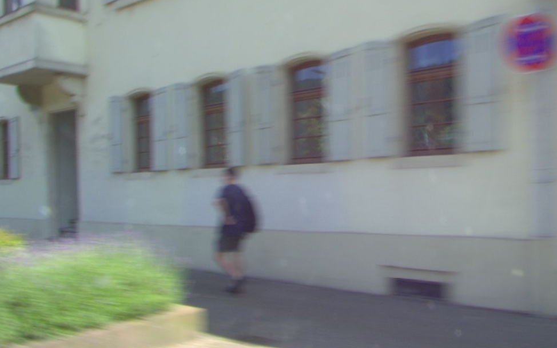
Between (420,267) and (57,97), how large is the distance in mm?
10173

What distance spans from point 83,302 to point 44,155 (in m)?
10.2

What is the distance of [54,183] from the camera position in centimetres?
1445

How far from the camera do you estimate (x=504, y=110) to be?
236 inches

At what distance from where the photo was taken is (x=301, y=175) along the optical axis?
8.35 meters

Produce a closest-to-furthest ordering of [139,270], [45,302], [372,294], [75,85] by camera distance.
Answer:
1. [45,302]
2. [139,270]
3. [372,294]
4. [75,85]

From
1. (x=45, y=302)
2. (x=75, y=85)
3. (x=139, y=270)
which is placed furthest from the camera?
(x=75, y=85)

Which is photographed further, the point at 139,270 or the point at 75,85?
the point at 75,85

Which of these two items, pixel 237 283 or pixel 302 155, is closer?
pixel 237 283

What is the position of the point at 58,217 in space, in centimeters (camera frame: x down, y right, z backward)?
(101, -506, -1447)

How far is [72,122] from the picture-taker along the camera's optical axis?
14.9 metres

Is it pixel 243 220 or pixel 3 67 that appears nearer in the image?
pixel 243 220

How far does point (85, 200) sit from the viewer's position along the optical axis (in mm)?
13103

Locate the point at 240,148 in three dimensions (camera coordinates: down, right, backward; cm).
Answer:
(-39, -56, -923)

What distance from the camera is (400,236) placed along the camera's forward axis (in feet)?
23.1

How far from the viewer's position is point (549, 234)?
549cm

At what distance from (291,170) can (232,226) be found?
4.35ft

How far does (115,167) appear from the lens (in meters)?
12.1

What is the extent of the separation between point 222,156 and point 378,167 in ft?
11.5

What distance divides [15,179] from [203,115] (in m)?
7.49

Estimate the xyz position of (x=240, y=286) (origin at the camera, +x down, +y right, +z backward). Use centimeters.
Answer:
(151, -50, -797)

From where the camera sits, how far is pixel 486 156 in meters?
6.16

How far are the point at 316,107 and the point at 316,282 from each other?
247 centimetres
